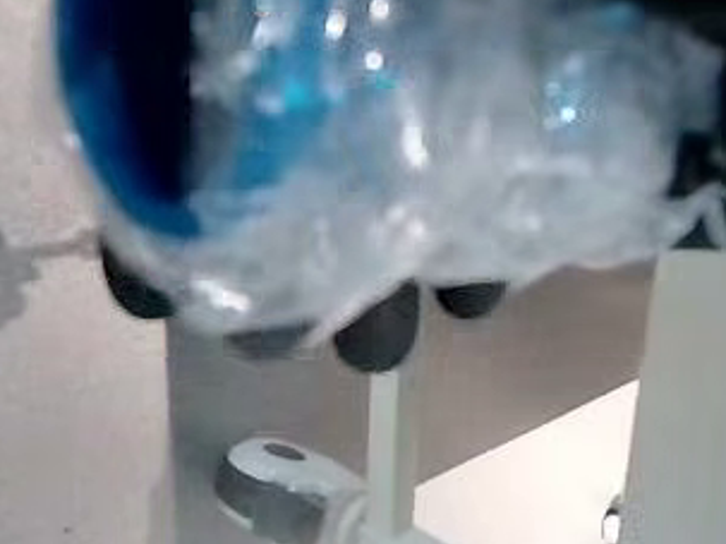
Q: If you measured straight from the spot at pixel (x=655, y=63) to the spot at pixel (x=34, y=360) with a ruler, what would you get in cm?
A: 57.3
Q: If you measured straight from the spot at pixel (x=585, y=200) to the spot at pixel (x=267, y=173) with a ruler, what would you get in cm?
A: 3.9
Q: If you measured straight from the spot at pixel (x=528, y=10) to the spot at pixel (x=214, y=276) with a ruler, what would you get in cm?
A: 5.4
